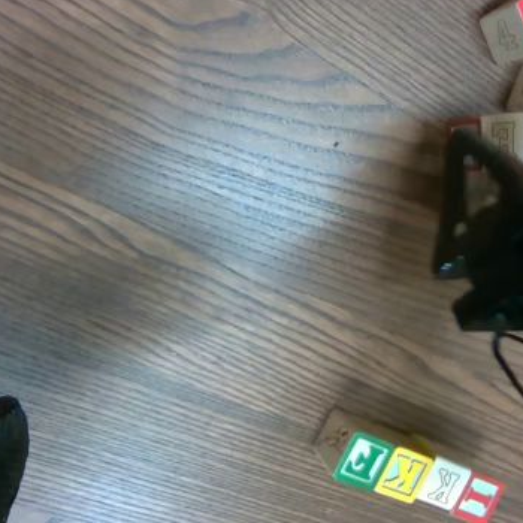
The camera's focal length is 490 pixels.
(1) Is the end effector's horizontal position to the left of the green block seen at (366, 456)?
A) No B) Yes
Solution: B
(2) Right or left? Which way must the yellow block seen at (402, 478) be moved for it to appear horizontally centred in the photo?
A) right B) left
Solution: B
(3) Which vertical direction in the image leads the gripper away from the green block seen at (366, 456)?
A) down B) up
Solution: B
